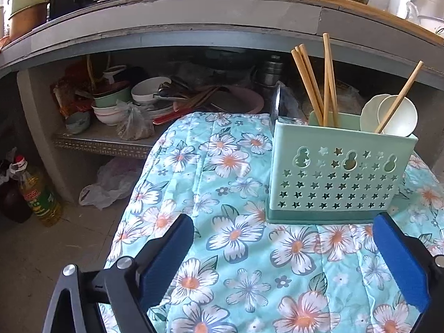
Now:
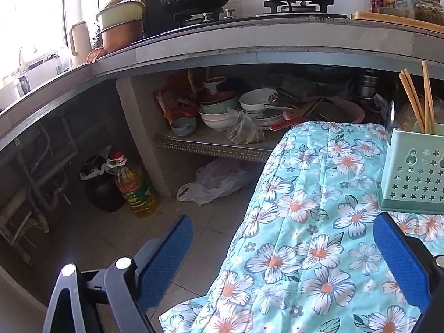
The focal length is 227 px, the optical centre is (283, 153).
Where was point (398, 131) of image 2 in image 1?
[283, 124]
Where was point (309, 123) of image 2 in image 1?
[193, 115]
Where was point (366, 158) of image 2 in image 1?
[253, 155]
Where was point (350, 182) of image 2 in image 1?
[230, 187]
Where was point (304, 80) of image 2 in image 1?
[201, 67]
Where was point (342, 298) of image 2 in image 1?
out of view
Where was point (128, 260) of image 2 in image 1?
on the gripper
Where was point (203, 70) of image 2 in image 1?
[104, 58]
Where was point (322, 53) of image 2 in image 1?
[208, 32]
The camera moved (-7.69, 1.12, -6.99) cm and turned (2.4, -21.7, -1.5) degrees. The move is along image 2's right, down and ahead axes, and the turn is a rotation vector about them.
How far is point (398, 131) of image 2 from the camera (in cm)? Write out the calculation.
Match in image 1: (283, 124)
Lens distortion: too large to triangulate
Depth by eye ≈ 29.0 cm
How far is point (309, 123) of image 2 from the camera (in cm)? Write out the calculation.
Match in image 1: (193, 115)
Lens distortion: too large to triangulate
Depth by eye ≈ 58.2 cm
